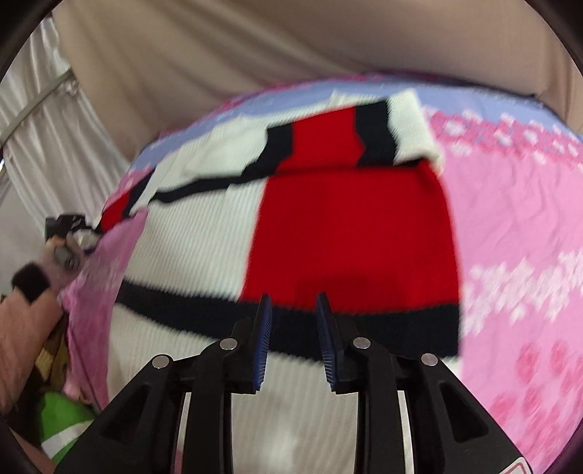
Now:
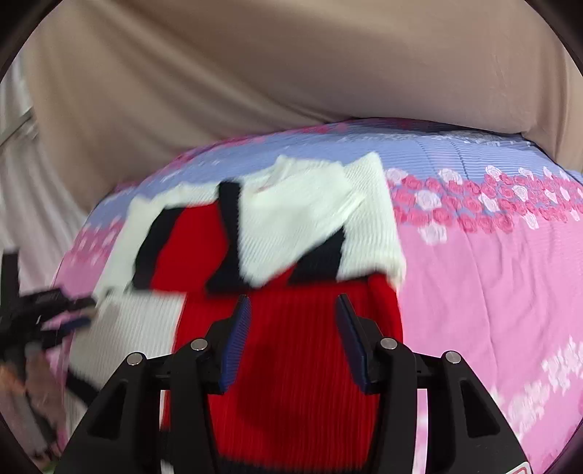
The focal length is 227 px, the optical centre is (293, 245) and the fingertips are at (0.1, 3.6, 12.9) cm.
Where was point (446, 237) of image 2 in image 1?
[470, 153]
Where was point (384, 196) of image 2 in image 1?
[422, 117]
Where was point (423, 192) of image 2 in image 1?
[451, 122]
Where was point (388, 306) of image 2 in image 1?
[433, 184]
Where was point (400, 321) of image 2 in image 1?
[443, 195]
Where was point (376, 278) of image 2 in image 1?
[422, 163]
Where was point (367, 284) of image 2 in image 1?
[415, 168]
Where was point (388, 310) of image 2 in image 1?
[434, 187]
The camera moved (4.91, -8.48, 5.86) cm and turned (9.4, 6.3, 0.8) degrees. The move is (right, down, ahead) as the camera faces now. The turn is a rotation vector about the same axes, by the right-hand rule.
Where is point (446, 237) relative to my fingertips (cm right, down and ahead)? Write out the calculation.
Match in image 1: (470, 153)
Lens distortion: too large to triangulate
Depth by eye ≈ 21.2 cm
Right of the camera ≈ 17.2 cm
Down from the camera ≈ -0.9 cm
Offset = (right, down, depth) - fingertips = (17.2, -0.9, 21.2) - (0.1, 3.6, 12.9) = (17.1, -4.5, 8.3) cm
Is that point where the fingertips would close? no
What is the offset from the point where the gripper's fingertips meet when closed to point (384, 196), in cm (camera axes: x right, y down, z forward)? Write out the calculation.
Match in image 1: (422, 117)
Lens distortion: too large to triangulate
Depth by eye ≈ 23.6 cm
Right of the camera ≈ 10.2 cm
Down from the camera ≈ -5.5 cm
Offset = (right, down, depth) - fingertips = (10.2, -5.5, 23.6) - (0.1, 3.6, 12.9) = (10.1, -9.1, 10.7) cm
Is that point where the fingertips would close? no
